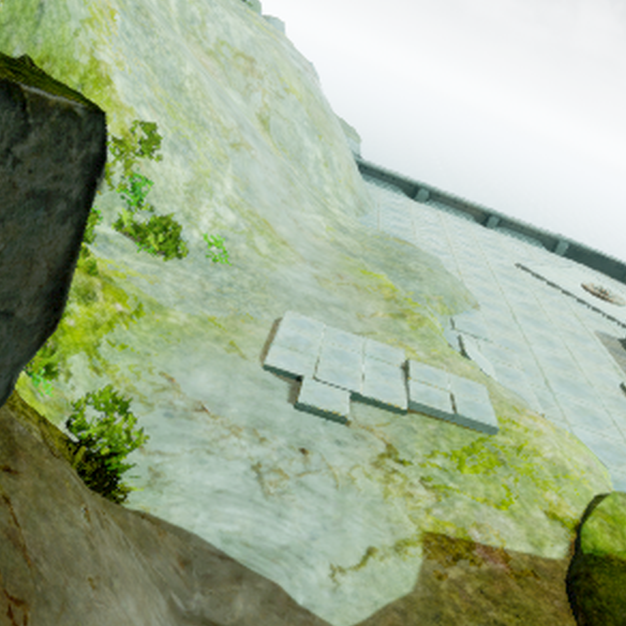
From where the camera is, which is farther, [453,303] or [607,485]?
[453,303]

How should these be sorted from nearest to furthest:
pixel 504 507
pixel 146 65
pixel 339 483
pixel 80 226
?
pixel 80 226
pixel 339 483
pixel 504 507
pixel 146 65

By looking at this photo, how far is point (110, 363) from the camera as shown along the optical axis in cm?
973

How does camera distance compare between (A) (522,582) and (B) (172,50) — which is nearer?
(A) (522,582)

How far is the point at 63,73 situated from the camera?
1403cm

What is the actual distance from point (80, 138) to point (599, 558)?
8.27 metres

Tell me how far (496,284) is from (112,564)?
66.6ft

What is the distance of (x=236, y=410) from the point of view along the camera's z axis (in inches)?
383

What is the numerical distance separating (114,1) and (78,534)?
1497 cm

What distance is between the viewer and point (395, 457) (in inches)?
384

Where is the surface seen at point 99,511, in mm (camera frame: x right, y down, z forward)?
(-1348, 1294, 4766)

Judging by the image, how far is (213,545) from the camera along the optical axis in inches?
282

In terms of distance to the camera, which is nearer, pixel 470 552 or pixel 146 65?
pixel 470 552

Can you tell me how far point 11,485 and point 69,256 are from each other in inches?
65.6

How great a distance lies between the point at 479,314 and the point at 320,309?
6623 mm

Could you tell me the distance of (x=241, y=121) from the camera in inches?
775

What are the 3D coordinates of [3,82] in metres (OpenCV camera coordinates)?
(-0.90, -0.69, 2.20)

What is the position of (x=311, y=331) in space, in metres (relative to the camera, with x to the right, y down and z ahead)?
(0.07, 0.32, 12.51)

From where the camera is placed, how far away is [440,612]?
7.19 m

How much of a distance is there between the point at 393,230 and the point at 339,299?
10888mm

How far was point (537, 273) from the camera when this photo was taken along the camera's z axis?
26443 mm

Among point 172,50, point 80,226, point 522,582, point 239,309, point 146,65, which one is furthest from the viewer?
point 172,50

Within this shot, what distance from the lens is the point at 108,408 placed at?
8407 mm
